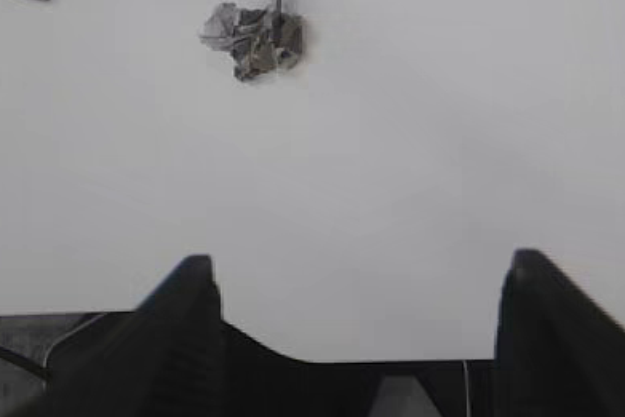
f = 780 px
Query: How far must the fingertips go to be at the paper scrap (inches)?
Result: ~8.6 inches
